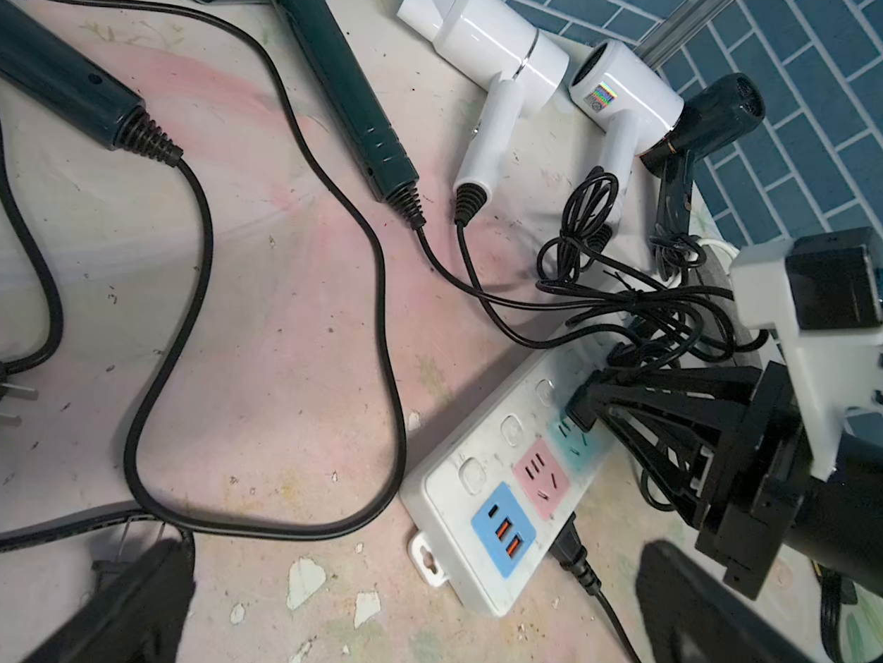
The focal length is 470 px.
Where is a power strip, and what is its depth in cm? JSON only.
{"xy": [490, 494], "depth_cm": 26.3}
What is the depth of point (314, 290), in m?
0.289
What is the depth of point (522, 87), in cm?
42.1
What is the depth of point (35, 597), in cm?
18.0
